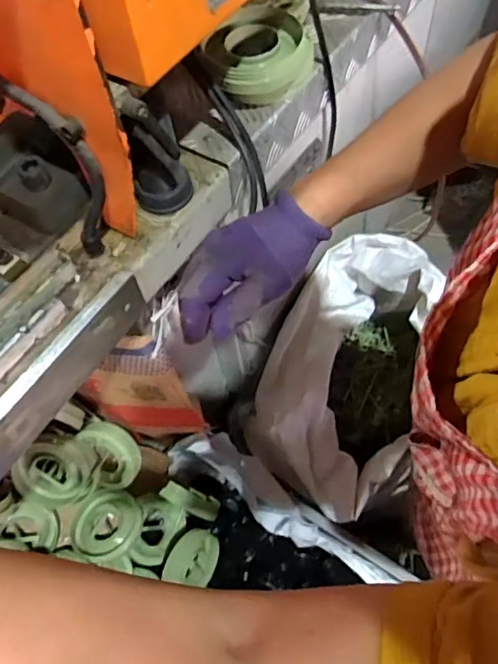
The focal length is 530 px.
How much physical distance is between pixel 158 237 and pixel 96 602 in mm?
457

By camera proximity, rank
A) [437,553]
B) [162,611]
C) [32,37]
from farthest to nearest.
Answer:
[437,553], [32,37], [162,611]

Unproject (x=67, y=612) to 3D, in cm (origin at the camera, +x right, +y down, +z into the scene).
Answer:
(-6.5, 10.1, 19.1)

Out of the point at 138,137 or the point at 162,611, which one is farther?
the point at 138,137

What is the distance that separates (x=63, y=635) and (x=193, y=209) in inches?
20.11

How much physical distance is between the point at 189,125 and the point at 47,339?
1.064ft

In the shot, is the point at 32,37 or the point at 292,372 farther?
the point at 292,372

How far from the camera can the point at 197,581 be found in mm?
978

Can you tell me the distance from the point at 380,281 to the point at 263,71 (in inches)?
22.64

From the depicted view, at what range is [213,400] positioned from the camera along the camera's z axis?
126.2cm

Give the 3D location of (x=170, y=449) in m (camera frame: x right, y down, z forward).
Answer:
(-0.165, 0.248, 1.119)

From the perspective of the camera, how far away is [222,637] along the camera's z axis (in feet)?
0.675

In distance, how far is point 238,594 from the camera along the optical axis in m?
0.230

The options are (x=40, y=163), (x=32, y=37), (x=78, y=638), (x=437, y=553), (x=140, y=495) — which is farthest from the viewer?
(x=140, y=495)

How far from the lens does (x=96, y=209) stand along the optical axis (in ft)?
1.834

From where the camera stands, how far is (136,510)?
3.337 feet

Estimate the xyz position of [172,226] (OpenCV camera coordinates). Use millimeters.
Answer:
(-89, -123, 622)

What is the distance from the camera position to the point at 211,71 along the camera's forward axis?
0.633m

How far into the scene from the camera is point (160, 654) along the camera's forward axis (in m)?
0.190

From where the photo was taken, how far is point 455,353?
33.3 centimetres

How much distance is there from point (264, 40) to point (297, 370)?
0.545 metres

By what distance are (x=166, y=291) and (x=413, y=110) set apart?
44.0 cm

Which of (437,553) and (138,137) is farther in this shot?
(437,553)
